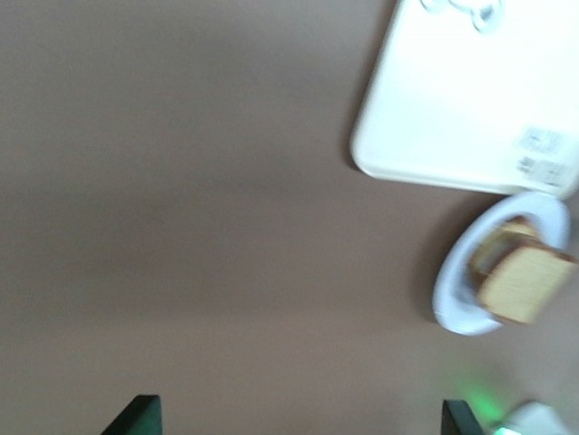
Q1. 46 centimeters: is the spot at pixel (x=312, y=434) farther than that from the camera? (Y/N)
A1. Y

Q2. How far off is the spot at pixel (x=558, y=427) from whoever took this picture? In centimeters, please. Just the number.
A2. 94.1

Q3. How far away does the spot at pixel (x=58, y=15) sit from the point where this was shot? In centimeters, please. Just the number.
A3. 31.7

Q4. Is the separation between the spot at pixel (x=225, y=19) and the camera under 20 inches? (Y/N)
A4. Y

